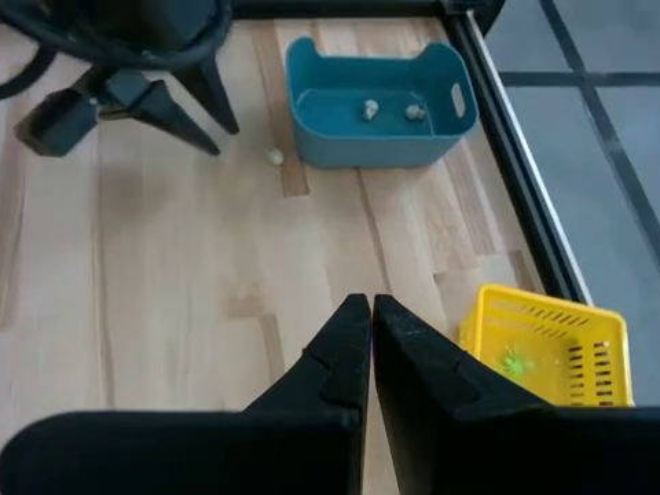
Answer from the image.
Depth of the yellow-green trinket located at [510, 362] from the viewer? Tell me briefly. Depth: 34.5 centimeters.
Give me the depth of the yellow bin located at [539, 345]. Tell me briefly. It's about 35.2 centimeters away.
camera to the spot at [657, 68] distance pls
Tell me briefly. It's about 181.2 centimeters away.
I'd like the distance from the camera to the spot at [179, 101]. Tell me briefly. The depth is 39.3 centimeters.
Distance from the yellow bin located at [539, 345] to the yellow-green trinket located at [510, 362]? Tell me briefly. Best guess: 2.9 centimeters.
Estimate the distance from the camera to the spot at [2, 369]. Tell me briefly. Approximately 29.5 centimeters.
